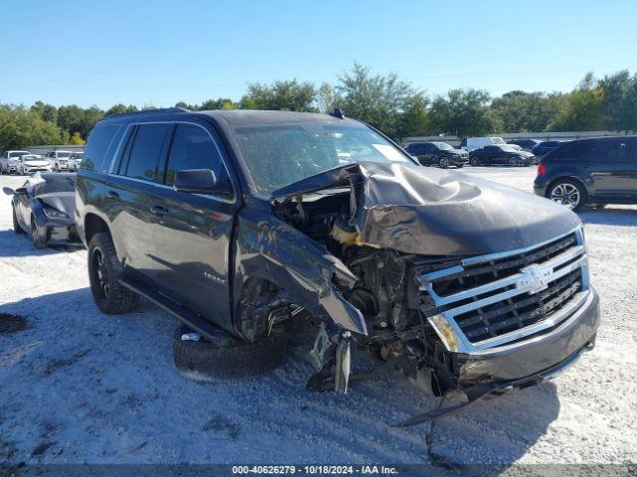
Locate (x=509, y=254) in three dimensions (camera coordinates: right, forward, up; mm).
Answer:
(1019, 2713, -88)

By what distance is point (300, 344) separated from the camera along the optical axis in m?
4.48

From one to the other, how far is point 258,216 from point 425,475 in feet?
5.85

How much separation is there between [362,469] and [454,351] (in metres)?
0.89

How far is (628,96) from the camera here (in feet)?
169

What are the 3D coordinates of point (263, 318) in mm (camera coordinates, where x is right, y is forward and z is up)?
(-372, 3420, -540)

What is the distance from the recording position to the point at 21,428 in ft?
10.9

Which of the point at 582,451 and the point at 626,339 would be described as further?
the point at 626,339

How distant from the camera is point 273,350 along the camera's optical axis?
3861 millimetres

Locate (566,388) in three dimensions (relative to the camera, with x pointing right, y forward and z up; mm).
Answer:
(1758, 3592, -1060)

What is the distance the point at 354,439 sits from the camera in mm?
3082

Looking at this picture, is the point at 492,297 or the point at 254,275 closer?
the point at 492,297

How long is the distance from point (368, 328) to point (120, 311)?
3468 mm

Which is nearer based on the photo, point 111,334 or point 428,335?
point 428,335

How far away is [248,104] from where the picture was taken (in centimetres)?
5659

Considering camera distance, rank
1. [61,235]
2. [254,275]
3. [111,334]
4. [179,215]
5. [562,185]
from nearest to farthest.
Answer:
[254,275], [179,215], [111,334], [61,235], [562,185]

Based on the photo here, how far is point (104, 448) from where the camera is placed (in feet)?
10.2

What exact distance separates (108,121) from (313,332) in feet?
11.2

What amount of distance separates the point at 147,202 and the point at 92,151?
206cm

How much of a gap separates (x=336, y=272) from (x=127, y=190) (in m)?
2.91

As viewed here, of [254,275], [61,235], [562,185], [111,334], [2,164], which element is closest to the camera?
[254,275]

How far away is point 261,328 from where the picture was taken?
3.46 metres

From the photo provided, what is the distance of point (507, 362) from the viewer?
8.51 ft
